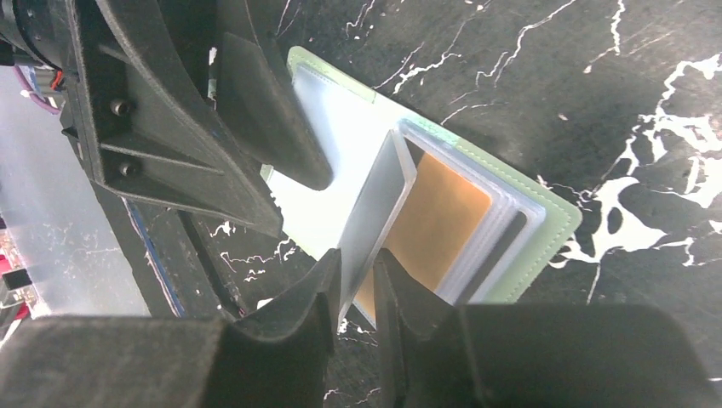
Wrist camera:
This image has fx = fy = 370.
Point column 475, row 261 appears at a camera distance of 14.8 cm.
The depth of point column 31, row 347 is 3.6 cm.
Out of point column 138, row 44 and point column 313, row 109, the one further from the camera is point column 313, row 109.
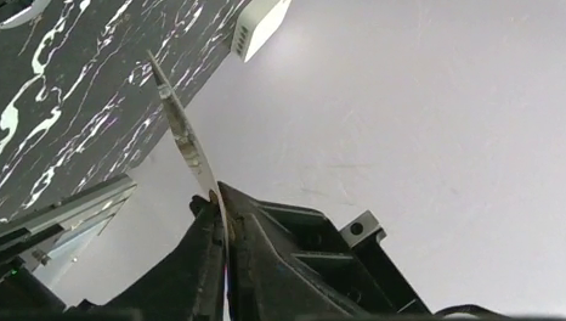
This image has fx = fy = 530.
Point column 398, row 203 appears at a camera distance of 66.0 cm.
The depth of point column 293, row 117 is 65.4 cm.
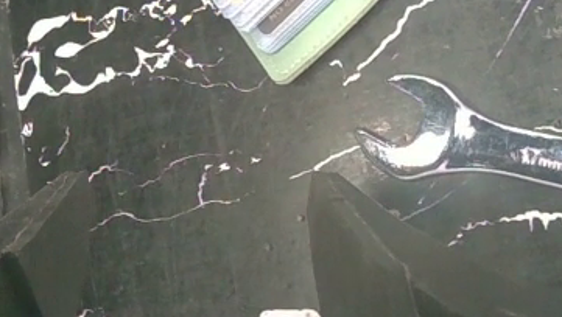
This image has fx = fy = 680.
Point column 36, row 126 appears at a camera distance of 30.1 cm.
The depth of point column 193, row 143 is 26.5 cm.
